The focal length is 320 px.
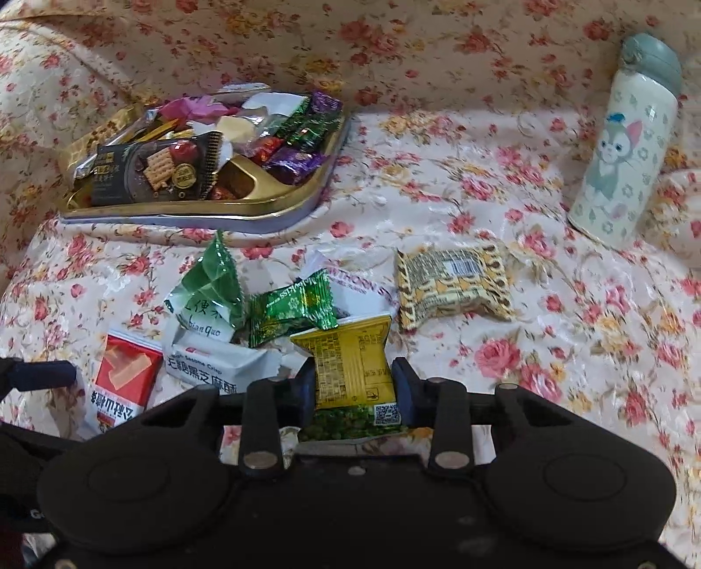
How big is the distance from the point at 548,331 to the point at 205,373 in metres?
0.200

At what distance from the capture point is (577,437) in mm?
55

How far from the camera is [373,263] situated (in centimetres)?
20.7

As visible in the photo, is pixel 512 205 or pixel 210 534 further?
pixel 512 205

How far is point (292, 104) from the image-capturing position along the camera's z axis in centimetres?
23.3

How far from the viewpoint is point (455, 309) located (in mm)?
184

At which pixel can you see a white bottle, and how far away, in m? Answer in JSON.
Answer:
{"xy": [622, 145], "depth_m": 0.176}

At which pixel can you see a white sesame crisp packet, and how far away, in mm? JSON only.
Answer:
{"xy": [219, 368], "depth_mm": 145}

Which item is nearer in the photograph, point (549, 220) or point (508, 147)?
point (549, 220)

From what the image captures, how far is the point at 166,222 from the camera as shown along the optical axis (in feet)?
0.708

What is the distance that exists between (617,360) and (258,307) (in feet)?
0.764

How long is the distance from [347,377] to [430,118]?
0.936 ft

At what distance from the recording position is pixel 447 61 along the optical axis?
248mm

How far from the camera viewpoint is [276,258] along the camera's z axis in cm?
21.0

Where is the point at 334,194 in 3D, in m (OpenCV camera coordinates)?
(-0.017, -0.068, 0.234)

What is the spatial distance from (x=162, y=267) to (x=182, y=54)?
0.921ft

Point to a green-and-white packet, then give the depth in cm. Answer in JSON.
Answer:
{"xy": [210, 293], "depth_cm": 16.9}

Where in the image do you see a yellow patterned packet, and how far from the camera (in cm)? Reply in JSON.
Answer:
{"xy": [454, 285], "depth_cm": 18.1}

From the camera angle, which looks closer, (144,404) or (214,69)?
(144,404)

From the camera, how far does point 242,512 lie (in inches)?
1.64

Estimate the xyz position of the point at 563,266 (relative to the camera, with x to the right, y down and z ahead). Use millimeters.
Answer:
(150, -15, 206)

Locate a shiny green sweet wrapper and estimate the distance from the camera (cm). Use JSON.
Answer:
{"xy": [294, 311], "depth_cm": 17.4}
